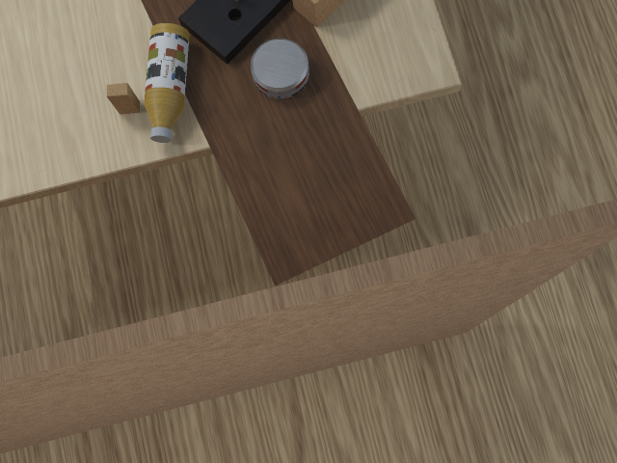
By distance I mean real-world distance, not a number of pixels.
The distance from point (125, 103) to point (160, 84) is 6.2 cm.
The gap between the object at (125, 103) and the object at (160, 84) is 1.5 cm.
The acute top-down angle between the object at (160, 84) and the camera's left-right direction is 88 degrees.
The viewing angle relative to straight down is 14 degrees.
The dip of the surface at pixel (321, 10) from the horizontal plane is 90 degrees.
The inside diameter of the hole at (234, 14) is 2.0 cm.
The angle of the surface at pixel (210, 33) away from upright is 90 degrees.
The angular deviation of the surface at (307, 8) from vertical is 0 degrees.
